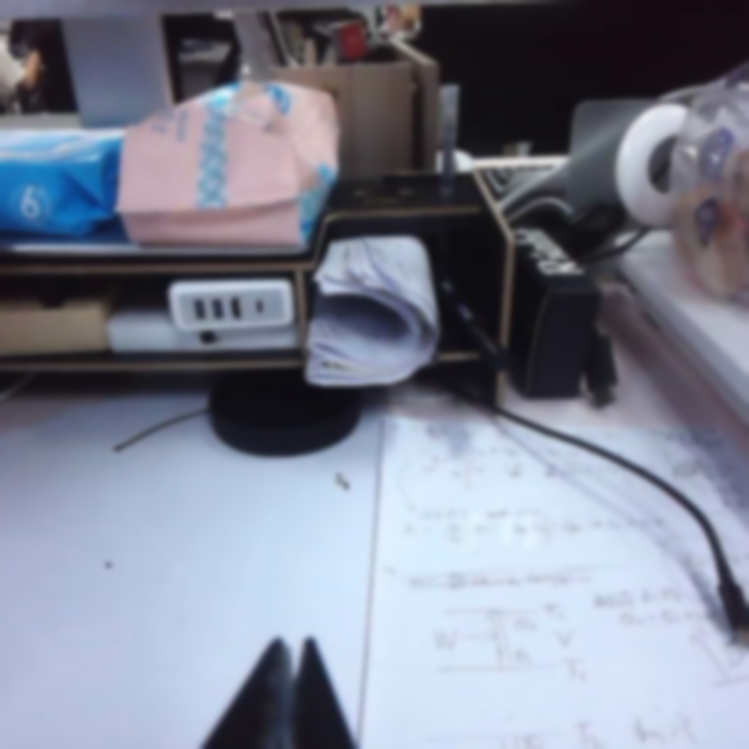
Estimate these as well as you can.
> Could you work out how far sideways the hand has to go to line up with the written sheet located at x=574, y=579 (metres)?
Right 0.105 m.
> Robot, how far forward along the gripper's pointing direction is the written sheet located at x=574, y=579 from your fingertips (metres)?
0.176 m.
